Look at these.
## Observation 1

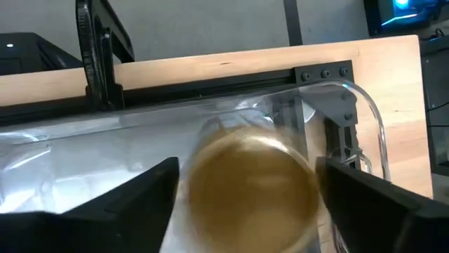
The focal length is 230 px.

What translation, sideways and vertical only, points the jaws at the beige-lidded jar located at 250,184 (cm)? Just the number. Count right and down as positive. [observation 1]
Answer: 0.1, 0.8
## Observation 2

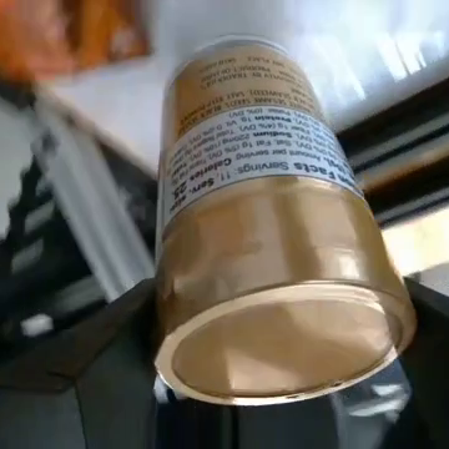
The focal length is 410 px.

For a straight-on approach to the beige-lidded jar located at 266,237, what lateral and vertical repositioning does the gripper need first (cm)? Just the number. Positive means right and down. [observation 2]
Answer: -0.4, -2.3
